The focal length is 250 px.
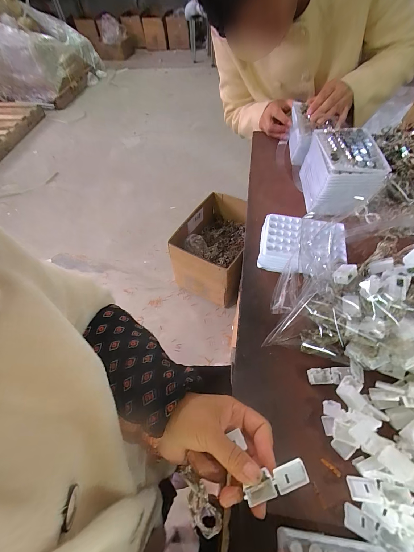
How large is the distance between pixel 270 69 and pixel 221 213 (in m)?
0.706

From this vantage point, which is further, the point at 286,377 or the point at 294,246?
the point at 294,246

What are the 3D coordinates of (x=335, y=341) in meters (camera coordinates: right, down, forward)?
(0.166, 0.084, 0.319)

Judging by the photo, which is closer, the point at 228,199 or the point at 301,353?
the point at 301,353

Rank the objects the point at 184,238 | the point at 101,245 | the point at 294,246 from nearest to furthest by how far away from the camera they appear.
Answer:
the point at 294,246 → the point at 184,238 → the point at 101,245

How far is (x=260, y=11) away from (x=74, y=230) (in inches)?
60.12

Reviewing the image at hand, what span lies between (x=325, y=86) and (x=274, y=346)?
21.94 inches

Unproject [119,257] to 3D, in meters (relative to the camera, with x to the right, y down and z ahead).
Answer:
(-0.505, -0.106, 1.428)

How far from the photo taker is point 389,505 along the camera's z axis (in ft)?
0.766

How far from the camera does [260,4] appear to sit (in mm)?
460

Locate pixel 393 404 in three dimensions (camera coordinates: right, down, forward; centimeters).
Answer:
(21.5, 14.9, 28.5)

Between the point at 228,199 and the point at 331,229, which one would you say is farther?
the point at 228,199

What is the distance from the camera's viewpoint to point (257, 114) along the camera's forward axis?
70.5 centimetres

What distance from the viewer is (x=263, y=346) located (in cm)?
33.4

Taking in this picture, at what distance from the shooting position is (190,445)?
0.771 ft

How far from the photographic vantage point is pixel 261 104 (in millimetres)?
692

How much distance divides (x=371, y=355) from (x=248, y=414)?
162 millimetres

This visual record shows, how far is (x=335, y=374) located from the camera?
1.022ft

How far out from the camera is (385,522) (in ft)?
0.762

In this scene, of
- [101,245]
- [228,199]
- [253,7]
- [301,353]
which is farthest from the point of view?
[101,245]

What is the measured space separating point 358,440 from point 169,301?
101.6 cm

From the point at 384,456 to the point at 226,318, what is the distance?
89.8cm

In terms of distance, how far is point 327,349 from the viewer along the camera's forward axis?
12.63 inches
